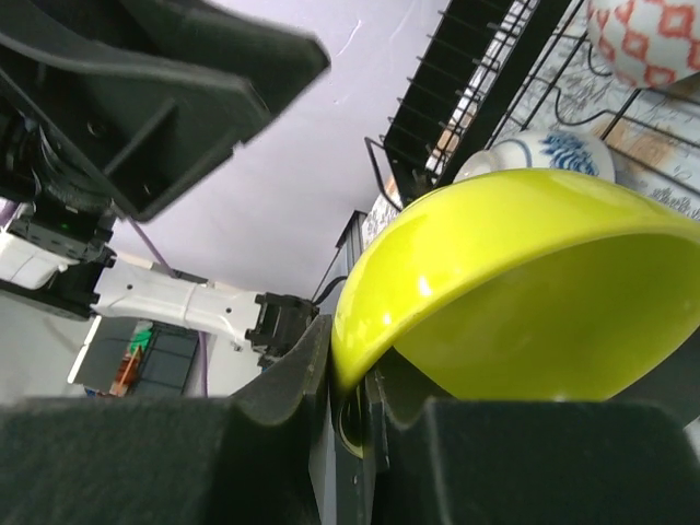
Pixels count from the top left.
the spot at pixel 417,253 distance from viewpoint: 0.09 meters
shallower of the blue bowl at pixel 547,153 and the green bowl at pixel 514,284: the green bowl
nearer to lens (the spot at pixel 566,313 / the spot at pixel 360,173): the spot at pixel 566,313
viewer distance to the spot at pixel 264,172: 0.76 meters
nearer of the spot at pixel 23,352 and the spot at pixel 494,248: the spot at pixel 494,248
